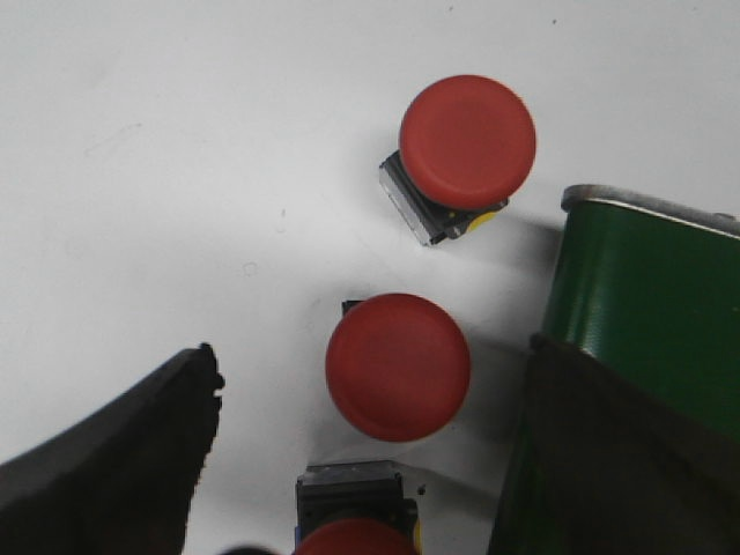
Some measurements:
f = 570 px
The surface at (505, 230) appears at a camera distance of 23.1 centimeters.
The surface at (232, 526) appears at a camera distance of 21.2 centimeters.
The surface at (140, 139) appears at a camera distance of 22.9 centimeters.
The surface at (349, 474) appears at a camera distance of 20.3 centimeters.
